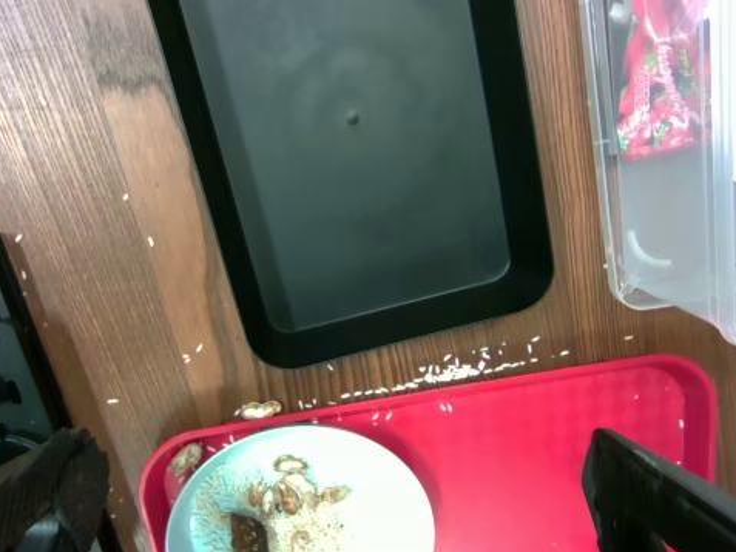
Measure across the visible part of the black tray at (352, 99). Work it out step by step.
Physical size ≈ 21.0 cm
Edges: (204, 188), (530, 107)
Size in pixels = √((530 - 204)² + (188 - 107)²) = 336 px
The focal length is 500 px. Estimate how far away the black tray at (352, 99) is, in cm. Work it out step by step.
Depth = focal length · physical size / size in pixels = 500 · 21.0 / 336 = 31.2 cm
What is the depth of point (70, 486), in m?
0.08
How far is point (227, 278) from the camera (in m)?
0.32
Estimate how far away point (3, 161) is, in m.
0.30
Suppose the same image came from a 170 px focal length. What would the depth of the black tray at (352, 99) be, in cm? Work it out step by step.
Depth = focal length · physical size / size in pixels = 170 · 21.0 / 336 = 10.6 cm
